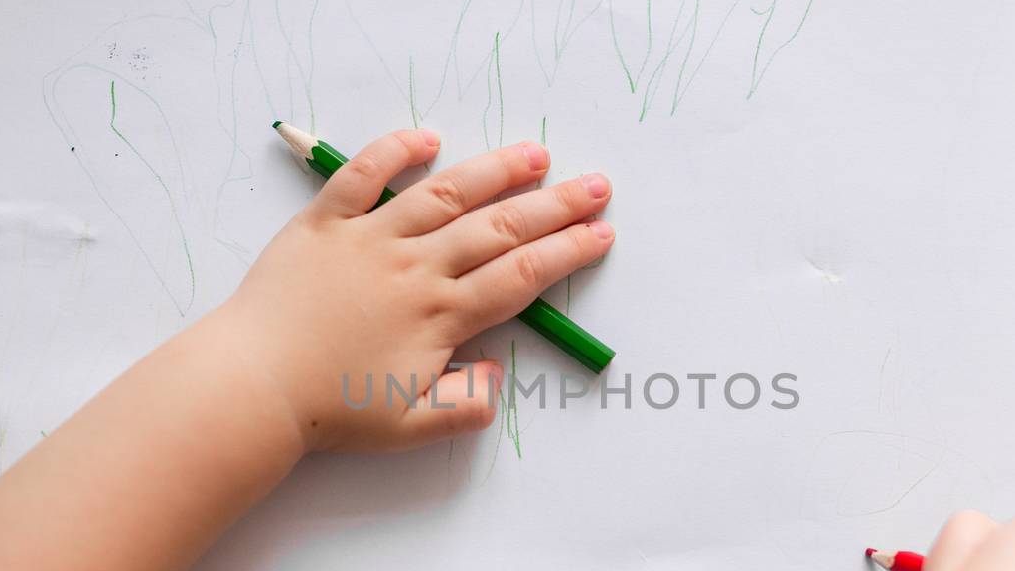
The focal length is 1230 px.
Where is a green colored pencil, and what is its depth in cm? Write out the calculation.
Pixel: (529, 317)
Edges: (275, 122), (606, 364)
Size in pixels = sqrt((606 - 275)^2 + (364 - 122)^2) = 410 px
Physical size: about 10.8 cm
Distance from the camera = focal length * physical size / size in pixels = 1230 * 10.8 / 410 = 32.4 cm
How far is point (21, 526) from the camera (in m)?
0.291
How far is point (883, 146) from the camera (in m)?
0.331
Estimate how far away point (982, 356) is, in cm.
32.9
